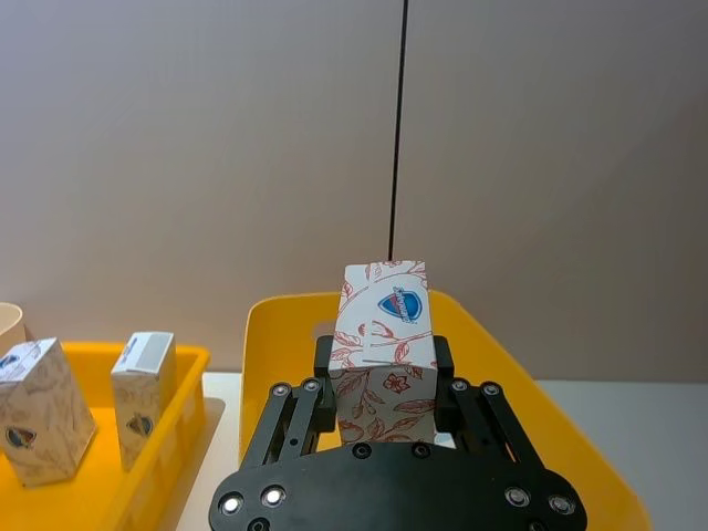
Q1. Find which of the spot at <224, 24> and the small white carton located at <383, 320> lies farther from the camera.
A1. The spot at <224, 24>

Q2. How much more depth does the spot at <108, 202> have than the spot at <247, 497>? Answer in cm. No need to be exact.
A2. 33 cm

Q3. Estimate the distance from the camera to the spot at <315, 82>. Answer in cm. No need to be exact.
A3. 40 cm

Q4. How far back from the spot at <246, 347> is the spot at <114, 428> along the optical axis? Answer in cm. No need to be exact.
A4. 6 cm

